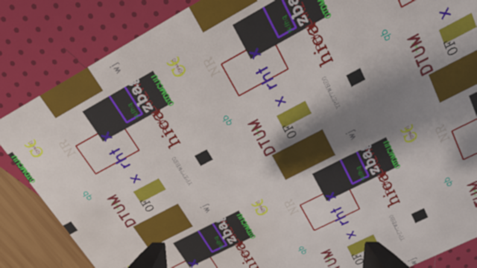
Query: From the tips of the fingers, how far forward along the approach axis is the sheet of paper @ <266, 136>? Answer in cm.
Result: 6.8 cm
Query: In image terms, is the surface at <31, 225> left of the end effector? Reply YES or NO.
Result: YES
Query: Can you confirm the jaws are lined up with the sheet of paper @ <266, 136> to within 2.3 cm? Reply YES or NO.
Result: NO
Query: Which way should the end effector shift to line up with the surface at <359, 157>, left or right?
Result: right
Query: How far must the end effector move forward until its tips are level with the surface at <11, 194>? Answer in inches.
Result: 2.5 in
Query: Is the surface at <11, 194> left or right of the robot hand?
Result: left
